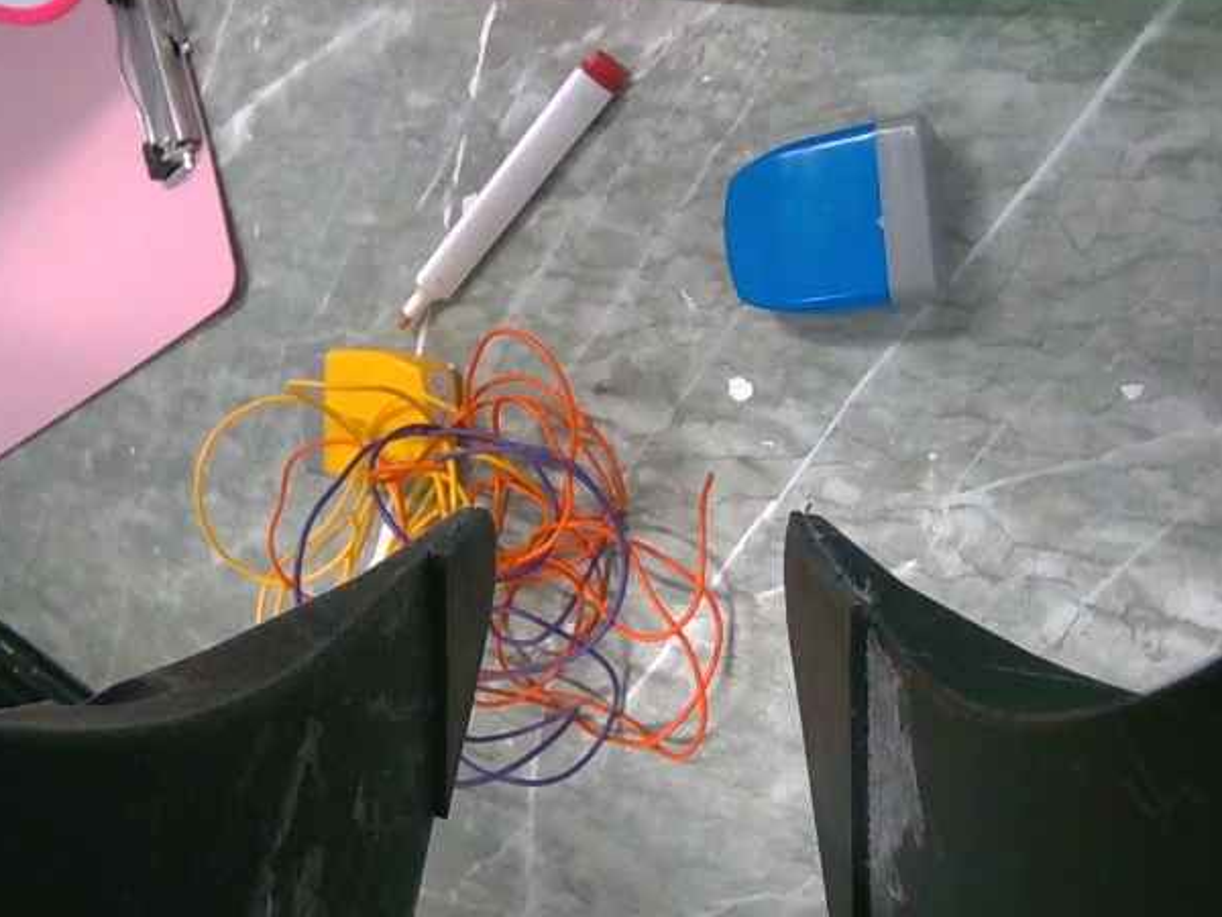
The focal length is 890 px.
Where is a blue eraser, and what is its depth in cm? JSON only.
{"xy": [831, 223], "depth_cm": 21.2}
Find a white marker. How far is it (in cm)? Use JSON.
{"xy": [593, 86], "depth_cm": 25.5}
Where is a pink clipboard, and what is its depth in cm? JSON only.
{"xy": [35, 265], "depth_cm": 40.6}
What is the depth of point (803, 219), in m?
0.216
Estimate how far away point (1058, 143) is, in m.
0.208
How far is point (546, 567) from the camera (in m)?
0.270
